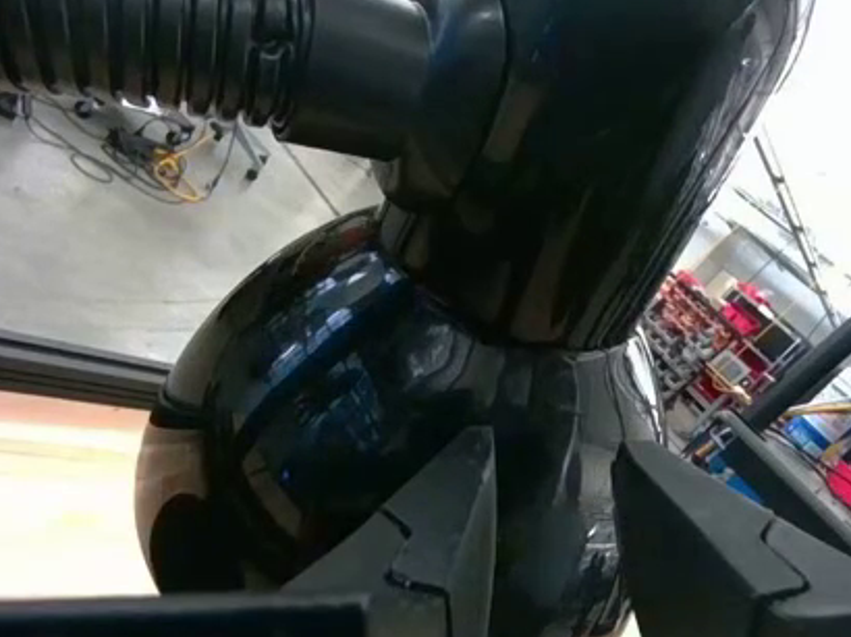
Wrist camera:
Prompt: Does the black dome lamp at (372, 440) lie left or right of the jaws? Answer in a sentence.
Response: The side of the gripper that the black dome lamp at (372, 440) is on is the left.

